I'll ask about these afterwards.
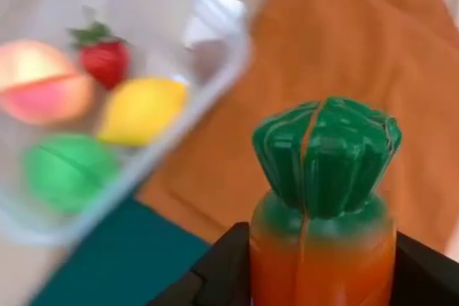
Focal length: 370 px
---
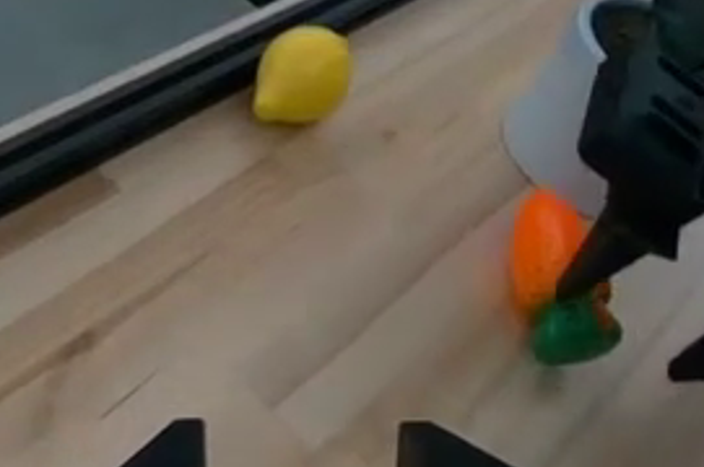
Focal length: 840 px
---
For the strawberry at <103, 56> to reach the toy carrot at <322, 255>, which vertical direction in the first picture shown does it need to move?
down
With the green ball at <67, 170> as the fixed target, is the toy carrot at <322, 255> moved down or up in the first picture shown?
up
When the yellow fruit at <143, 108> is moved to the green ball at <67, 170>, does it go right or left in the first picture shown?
left
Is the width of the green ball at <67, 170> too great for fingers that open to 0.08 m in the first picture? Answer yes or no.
No
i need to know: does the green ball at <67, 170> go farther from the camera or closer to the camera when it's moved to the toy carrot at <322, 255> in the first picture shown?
closer
